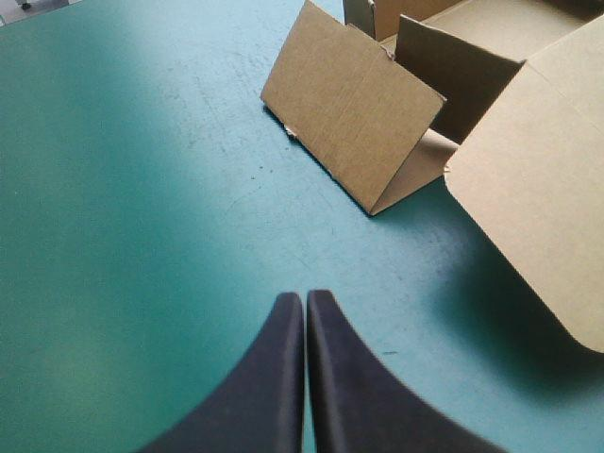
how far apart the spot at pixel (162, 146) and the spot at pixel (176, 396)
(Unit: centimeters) 22 centimeters
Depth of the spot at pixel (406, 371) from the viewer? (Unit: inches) 11 inches
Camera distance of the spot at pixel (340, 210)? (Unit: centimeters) 36 centimeters
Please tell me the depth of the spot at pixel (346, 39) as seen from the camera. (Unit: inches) 14 inches
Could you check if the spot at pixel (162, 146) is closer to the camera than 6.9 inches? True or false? False
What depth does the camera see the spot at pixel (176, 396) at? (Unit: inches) 11 inches
